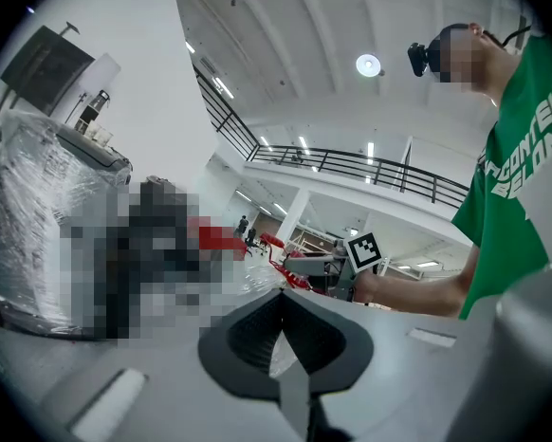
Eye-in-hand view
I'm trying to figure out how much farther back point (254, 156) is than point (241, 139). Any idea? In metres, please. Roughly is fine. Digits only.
0.6

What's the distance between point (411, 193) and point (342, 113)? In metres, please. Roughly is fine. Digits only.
3.3

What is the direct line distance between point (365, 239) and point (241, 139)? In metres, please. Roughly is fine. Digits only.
4.8

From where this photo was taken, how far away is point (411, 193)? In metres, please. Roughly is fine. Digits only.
2.3

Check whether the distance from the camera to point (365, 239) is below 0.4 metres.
Yes.

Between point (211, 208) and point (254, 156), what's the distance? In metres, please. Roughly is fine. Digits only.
2.5

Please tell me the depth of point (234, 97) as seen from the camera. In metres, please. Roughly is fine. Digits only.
5.4

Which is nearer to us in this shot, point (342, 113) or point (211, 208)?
point (342, 113)

